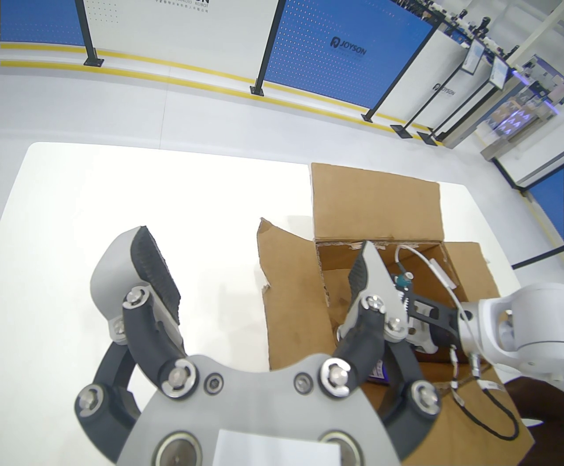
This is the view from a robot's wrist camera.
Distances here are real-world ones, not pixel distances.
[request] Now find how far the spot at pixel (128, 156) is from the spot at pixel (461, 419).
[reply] 73.9 centimeters
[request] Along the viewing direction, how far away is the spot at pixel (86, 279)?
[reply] 33.5 centimeters
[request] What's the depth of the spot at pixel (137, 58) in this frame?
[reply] 177.1 centimeters
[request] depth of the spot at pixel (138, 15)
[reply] 148.0 centimeters
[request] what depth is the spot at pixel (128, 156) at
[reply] 45.4 centimeters
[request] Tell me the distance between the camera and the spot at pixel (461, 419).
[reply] 25.4 centimeters
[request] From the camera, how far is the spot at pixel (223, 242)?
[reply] 43.8 centimeters
